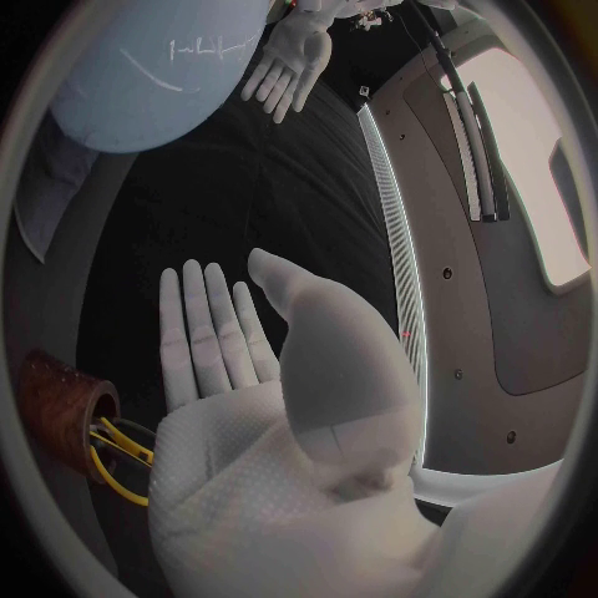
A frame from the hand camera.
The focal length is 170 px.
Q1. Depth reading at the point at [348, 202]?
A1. About 1.119m

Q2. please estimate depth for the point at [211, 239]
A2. About 0.566m

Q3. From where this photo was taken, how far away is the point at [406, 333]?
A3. About 1.200m

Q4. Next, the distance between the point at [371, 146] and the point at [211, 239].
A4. About 2.053m

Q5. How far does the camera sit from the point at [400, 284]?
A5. About 1.288m

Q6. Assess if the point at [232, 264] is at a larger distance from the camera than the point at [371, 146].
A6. Nope

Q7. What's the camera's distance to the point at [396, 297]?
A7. About 1.306m

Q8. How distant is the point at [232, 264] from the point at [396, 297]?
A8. About 1.332m

